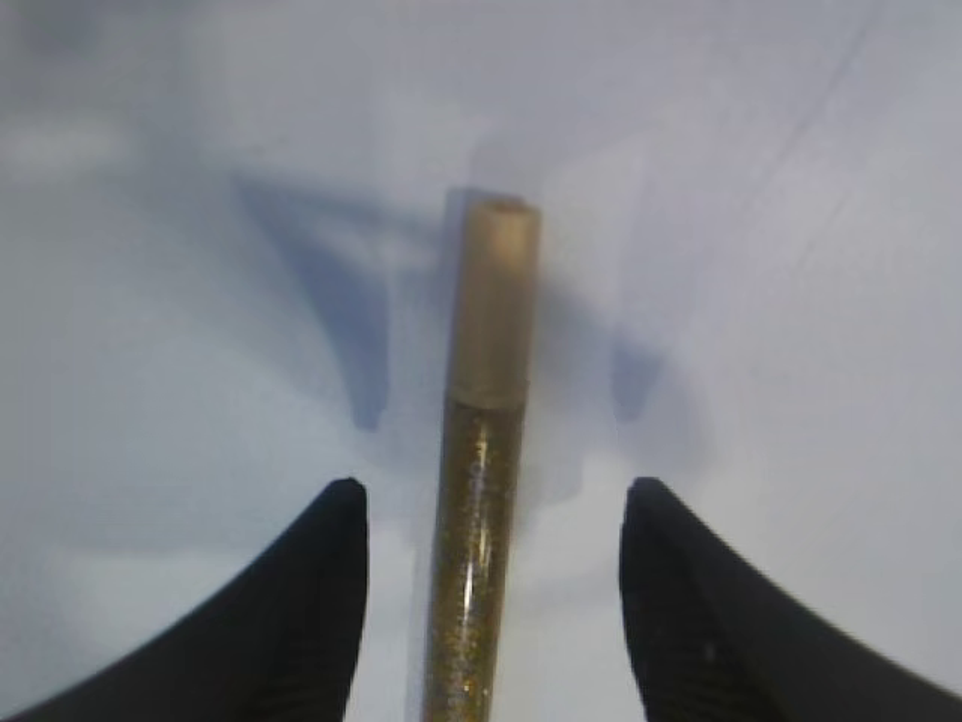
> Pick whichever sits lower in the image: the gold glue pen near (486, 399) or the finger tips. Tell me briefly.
The finger tips are lower in the image.
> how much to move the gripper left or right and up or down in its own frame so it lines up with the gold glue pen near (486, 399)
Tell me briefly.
Move 1 millimetre to the left and 21 millimetres up.
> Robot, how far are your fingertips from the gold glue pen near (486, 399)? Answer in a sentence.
The gap between the jaw tips and the gold glue pen near (486, 399) is about 22 millimetres.
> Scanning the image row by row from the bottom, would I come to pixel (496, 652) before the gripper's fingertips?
Yes.
